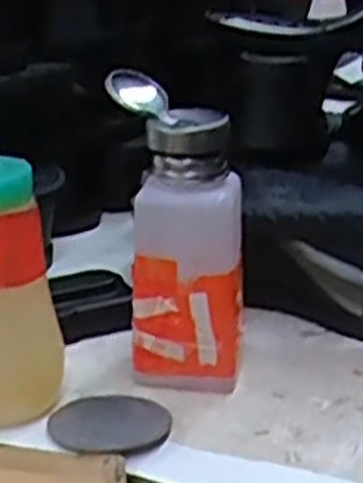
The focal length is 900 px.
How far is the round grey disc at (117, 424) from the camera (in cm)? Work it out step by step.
Opposite edges: (47, 424), (171, 424)
True size ≈ 6.0 cm
Apparent size = 171 - 47 = 124 px
Distance = focal length · true size / apparent size = 900 · 6.0 / 124 = 43.5 cm
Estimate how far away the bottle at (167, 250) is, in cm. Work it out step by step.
Opposite edges: (151, 77), (182, 389)
True size ≈ 16.1 cm
Apparent size = √((182 - 151)² + (389 - 77)²) = 314 px
Distance = focal length · true size / apparent size = 900 · 16.1 / 314 = 46.1 cm
